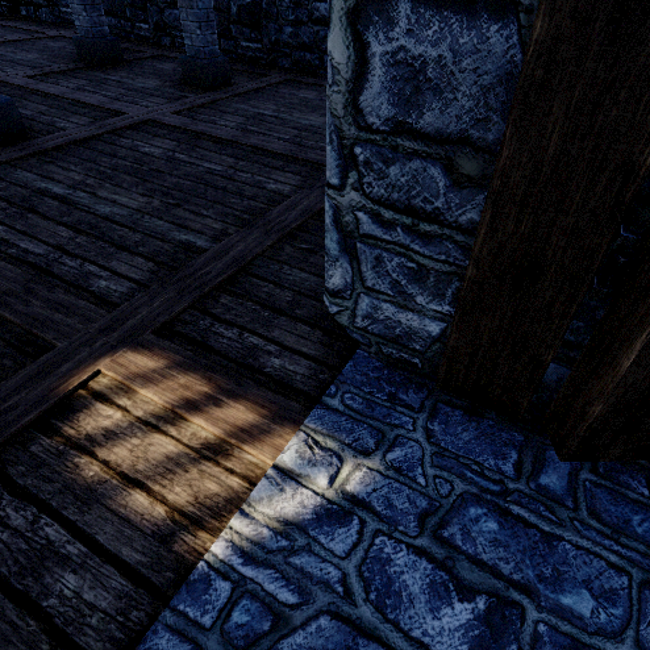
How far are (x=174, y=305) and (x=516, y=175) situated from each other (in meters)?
2.02

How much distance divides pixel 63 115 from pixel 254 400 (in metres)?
5.27

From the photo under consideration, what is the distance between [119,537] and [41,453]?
1.86ft

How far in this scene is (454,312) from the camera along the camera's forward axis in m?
1.76

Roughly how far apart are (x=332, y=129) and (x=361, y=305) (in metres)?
0.80

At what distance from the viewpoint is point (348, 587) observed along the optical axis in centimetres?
147

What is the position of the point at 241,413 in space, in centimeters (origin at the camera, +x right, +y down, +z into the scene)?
(-38, 41, 201)

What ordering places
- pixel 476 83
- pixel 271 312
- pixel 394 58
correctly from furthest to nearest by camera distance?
pixel 271 312 → pixel 394 58 → pixel 476 83

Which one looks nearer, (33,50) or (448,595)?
(448,595)

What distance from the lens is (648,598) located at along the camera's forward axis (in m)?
1.42

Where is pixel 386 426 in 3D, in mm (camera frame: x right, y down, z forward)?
(288, 465, 1943)

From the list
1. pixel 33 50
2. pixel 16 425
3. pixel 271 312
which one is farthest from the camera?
pixel 33 50

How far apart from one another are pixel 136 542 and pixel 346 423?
0.92 m

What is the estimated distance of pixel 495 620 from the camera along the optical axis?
1389mm

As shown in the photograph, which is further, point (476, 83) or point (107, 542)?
point (107, 542)

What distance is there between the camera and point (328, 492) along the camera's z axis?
1.72 meters

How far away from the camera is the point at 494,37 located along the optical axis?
1.14 metres

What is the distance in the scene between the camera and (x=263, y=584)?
1.48 metres

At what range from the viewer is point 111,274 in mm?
2875

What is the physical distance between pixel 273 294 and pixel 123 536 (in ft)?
4.99

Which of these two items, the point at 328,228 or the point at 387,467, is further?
the point at 328,228

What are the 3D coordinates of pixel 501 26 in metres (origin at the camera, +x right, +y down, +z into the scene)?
(0.50, -0.84, 1.11)

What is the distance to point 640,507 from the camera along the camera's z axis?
65.1 inches
